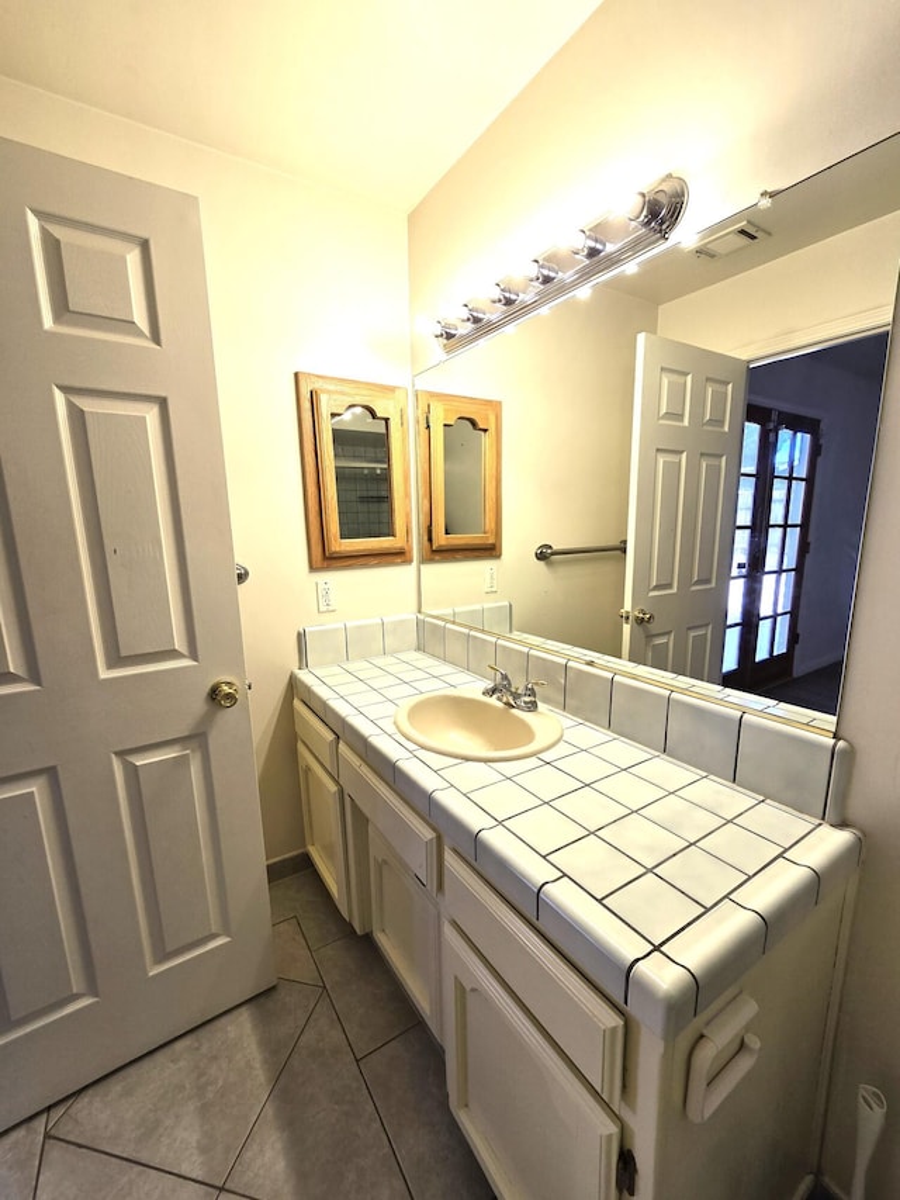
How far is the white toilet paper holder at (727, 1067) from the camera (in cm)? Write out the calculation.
Endpoints: (758, 1010), (684, 1102)
True size ≈ 15.0 cm
Apparent size = √((758 − 684)² + (1102 − 1010)²) = 118 px
Focal length ≈ 480 px
Distance from the camera = focal length × true size ÷ apparent size = 480 × 15.0 ÷ 118 = 61.0 cm
